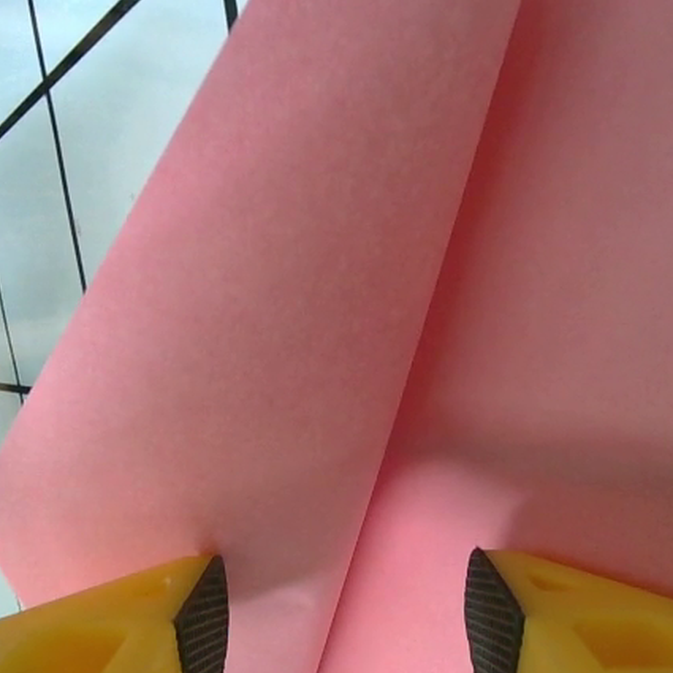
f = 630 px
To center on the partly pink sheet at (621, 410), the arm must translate right.
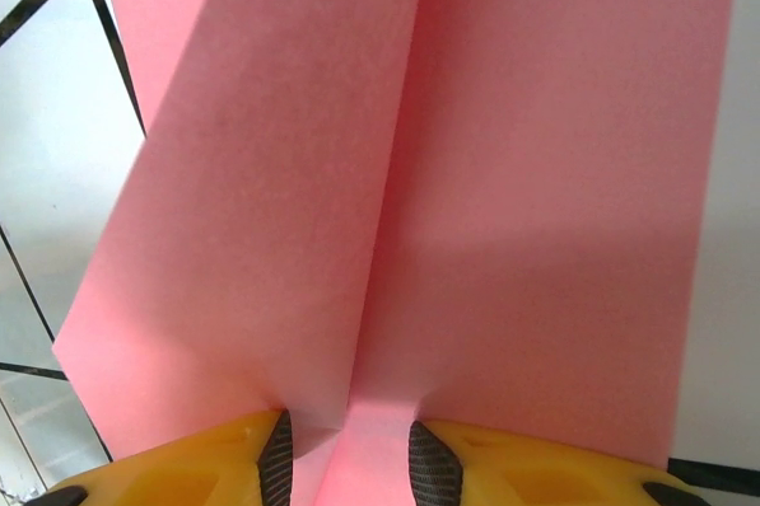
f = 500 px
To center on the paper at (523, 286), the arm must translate right.
